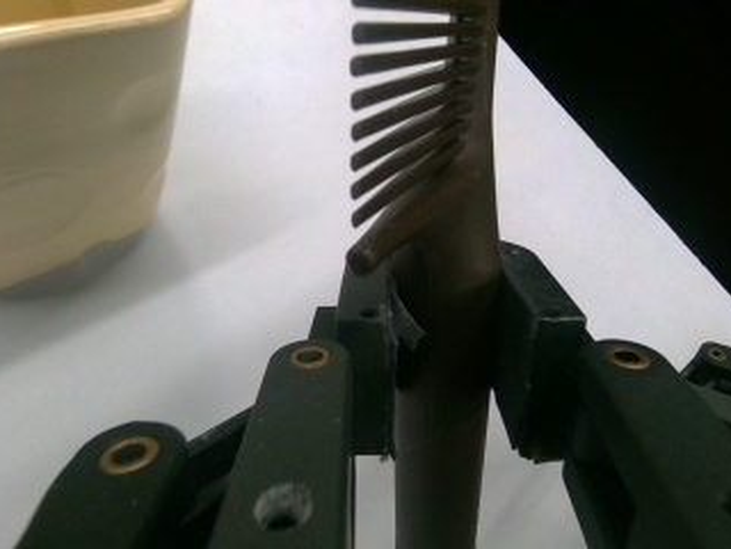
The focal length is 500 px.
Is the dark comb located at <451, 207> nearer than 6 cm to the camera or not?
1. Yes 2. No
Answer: 2
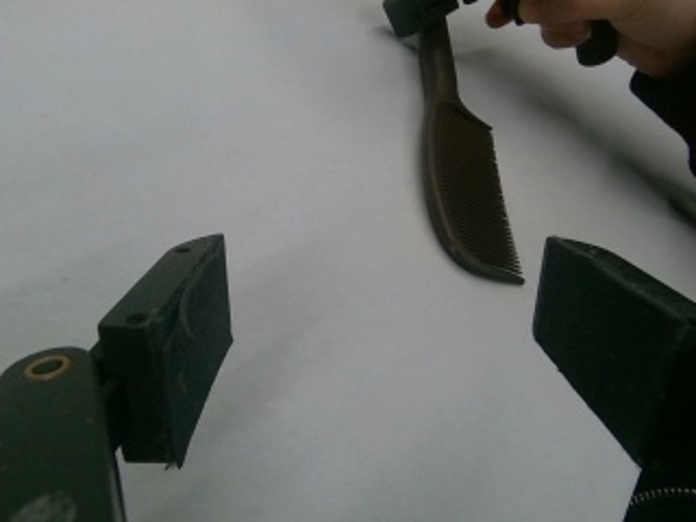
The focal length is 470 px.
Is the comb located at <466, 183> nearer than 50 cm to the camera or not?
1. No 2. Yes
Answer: 2
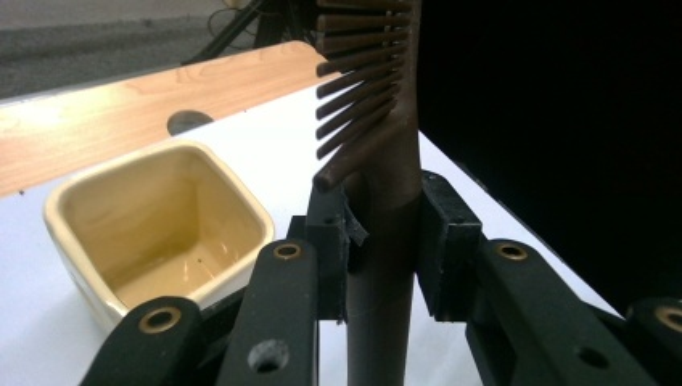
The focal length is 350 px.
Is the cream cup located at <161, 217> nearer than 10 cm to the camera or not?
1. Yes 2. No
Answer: 2
